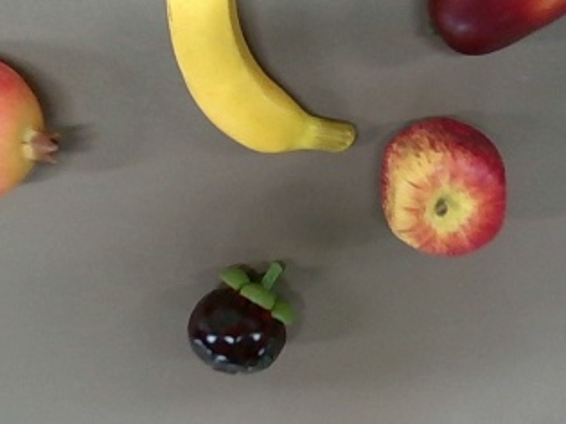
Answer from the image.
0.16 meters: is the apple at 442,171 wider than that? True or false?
false
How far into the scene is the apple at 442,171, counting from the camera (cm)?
35.6 centimeters
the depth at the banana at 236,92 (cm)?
36.0 centimeters
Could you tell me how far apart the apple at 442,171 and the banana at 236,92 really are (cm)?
11.4 centimeters
